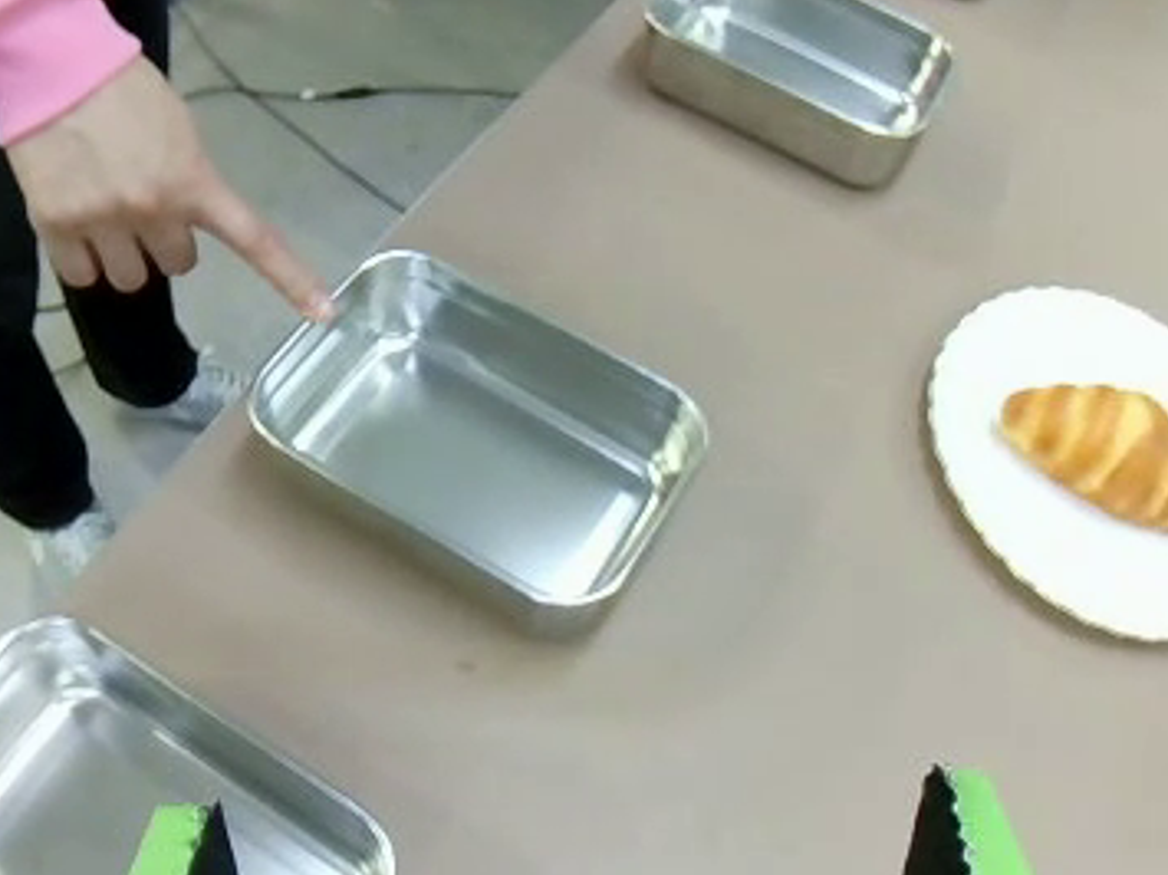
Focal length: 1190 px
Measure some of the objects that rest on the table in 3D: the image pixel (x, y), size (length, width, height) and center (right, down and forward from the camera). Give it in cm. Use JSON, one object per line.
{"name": "rectangular metal tray", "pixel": [524, 458], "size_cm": [18.3, 13.4, 5.2], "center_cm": [-5.2, 0.3, 54.0]}

